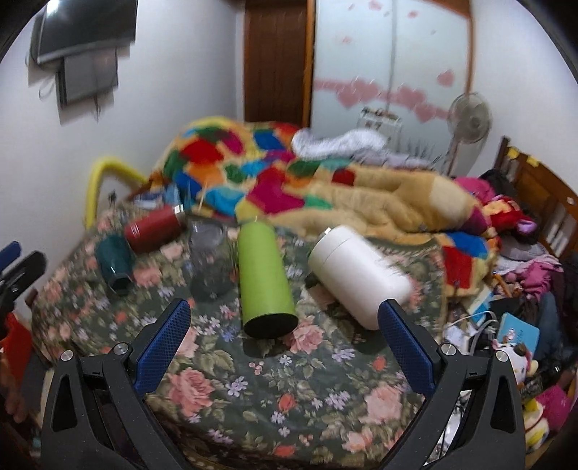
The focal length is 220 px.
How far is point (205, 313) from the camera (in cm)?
28.8
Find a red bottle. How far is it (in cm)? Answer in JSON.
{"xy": [147, 234], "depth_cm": 35.4}
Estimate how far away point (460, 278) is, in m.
0.438
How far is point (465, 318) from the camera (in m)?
0.439
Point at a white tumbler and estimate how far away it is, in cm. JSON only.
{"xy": [354, 271], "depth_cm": 25.2}
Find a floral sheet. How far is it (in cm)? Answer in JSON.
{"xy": [326, 395], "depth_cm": 20.8}
